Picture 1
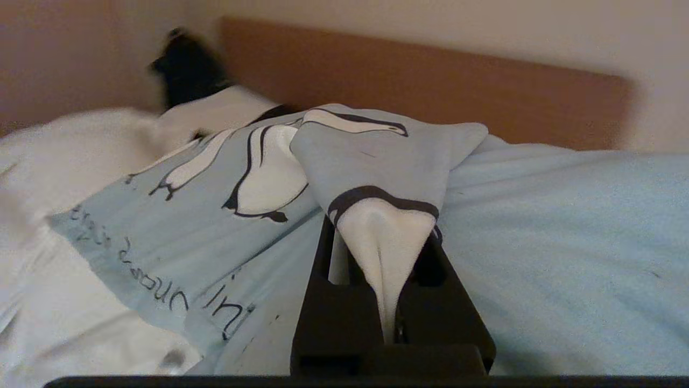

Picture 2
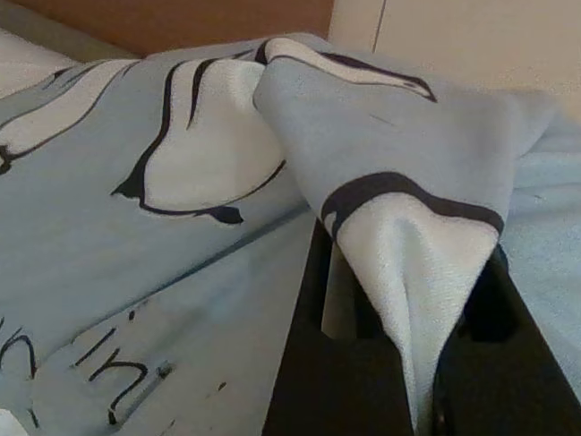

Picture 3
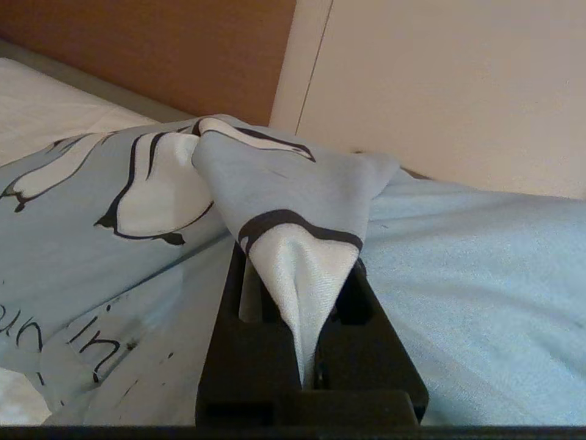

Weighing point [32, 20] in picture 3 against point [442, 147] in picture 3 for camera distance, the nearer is point [442, 147] in picture 3.
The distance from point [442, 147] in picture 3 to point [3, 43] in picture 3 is 108 cm.
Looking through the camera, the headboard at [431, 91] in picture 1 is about 81 cm away.
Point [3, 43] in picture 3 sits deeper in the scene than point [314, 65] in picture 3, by 20 cm.
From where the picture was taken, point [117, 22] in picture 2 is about 84 cm away.
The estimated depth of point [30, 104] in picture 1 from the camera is 177 cm.
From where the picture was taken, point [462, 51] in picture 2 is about 64 cm away.
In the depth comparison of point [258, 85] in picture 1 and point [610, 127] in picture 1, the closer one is point [610, 127] in picture 1.
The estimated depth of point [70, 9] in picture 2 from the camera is 87 cm.
